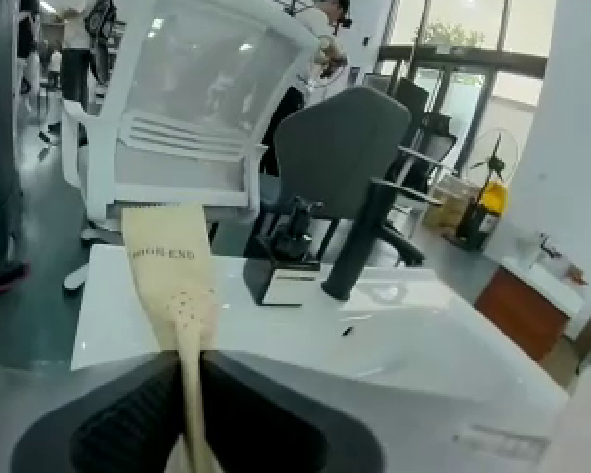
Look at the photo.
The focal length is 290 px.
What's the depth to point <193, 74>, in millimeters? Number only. 519
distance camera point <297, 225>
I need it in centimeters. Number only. 34.3
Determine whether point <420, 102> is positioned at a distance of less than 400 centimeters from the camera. yes
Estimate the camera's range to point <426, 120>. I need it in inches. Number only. 95.2
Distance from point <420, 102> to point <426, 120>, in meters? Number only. 0.346
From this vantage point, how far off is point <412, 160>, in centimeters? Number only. 179.9
